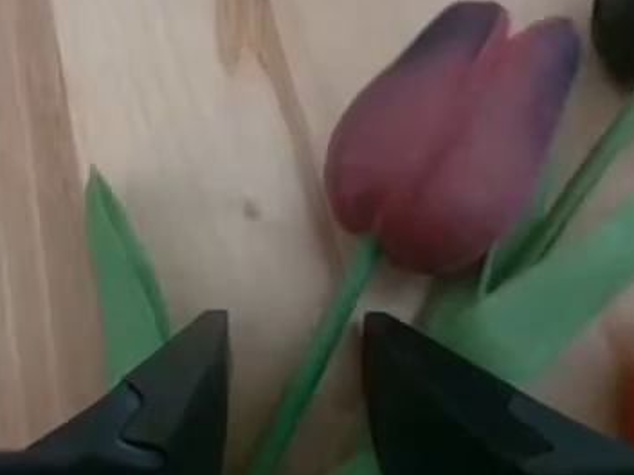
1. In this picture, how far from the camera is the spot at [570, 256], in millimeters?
100mm
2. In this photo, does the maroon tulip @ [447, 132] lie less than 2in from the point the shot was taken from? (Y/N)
N
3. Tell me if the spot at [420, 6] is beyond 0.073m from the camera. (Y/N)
Y
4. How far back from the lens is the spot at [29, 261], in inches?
4.2in
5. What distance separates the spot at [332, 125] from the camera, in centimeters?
12.0cm
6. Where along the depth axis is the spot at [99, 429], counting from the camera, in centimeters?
5.9cm
